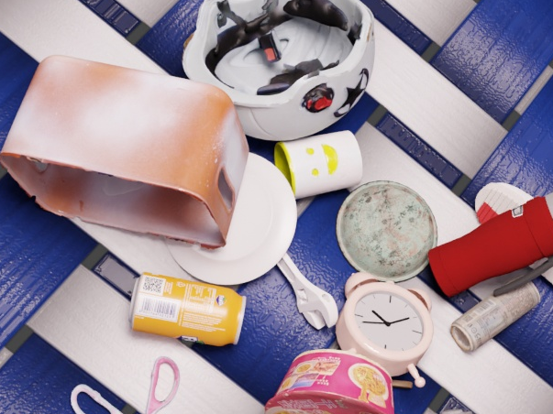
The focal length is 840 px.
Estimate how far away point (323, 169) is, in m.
1.16
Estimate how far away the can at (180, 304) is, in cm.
111.6
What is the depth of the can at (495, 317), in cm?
124.6
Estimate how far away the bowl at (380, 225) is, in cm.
123.3
